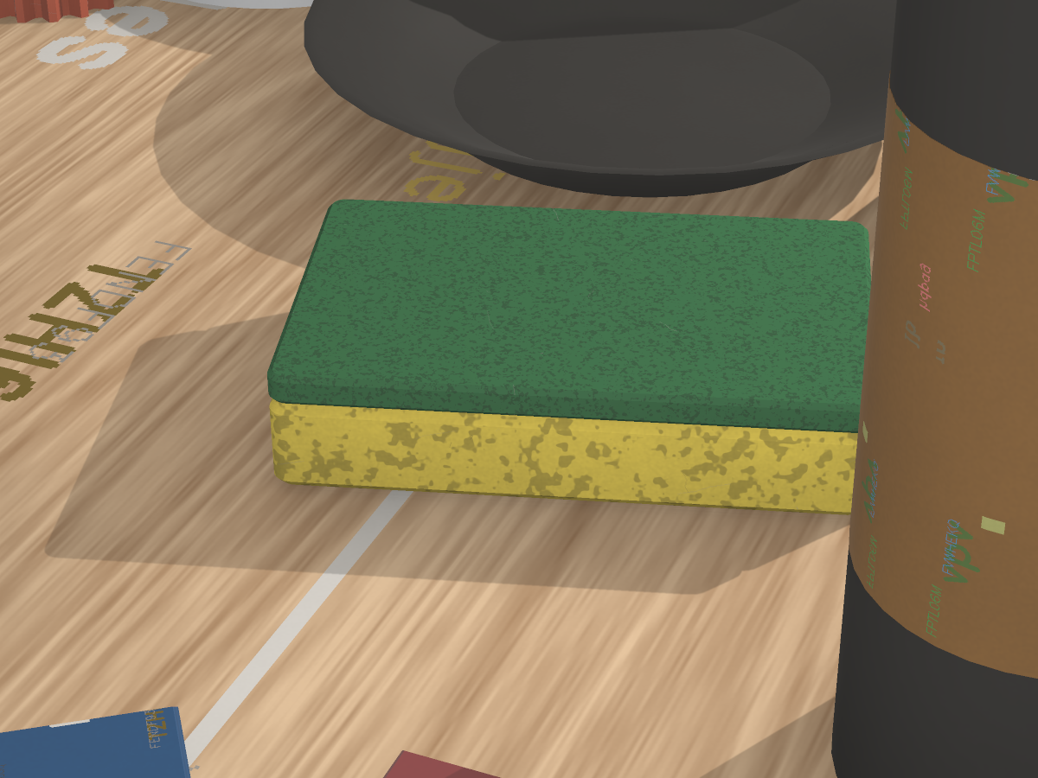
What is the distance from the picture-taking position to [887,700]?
1.114 feet

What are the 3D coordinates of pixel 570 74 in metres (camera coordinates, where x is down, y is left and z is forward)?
(-0.078, -0.013, 0.578)

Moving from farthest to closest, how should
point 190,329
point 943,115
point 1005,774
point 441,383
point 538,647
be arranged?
point 190,329
point 441,383
point 538,647
point 1005,774
point 943,115

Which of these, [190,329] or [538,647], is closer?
[538,647]

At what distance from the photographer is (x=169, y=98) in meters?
0.577

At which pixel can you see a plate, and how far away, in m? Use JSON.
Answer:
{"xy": [617, 84], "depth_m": 0.574}

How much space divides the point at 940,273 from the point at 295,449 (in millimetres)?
160

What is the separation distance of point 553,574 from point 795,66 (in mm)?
217

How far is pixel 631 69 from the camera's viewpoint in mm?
581

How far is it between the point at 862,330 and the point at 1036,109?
15.4 centimetres

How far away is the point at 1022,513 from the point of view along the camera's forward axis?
12.11 inches

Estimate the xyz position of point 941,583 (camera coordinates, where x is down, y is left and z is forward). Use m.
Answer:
(0.027, -0.058, 0.321)

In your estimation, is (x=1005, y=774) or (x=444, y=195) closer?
(x=1005, y=774)

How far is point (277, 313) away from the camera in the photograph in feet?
1.596

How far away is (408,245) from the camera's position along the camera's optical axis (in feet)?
1.510

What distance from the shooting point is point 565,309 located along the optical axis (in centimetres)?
43.8

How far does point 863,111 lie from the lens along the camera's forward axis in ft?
1.798

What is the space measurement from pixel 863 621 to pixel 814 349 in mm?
94
